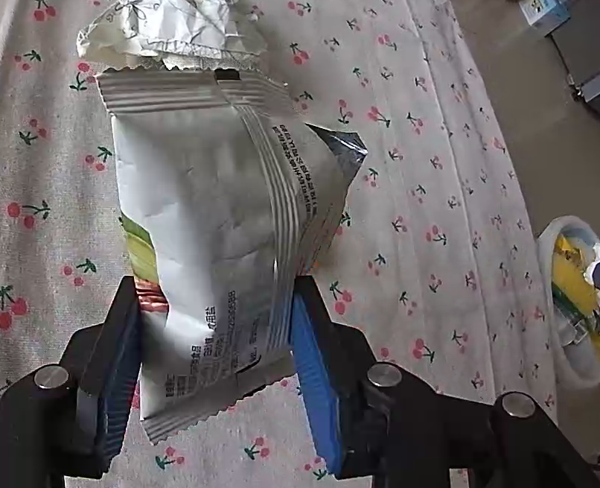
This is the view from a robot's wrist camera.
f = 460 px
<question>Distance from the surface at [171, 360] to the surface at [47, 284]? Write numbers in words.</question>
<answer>eleven centimetres</answer>
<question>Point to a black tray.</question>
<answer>not in frame</answer>
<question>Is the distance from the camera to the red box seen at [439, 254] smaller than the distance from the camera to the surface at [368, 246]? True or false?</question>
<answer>not in frame</answer>
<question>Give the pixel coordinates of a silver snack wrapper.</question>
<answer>[226, 223]</answer>
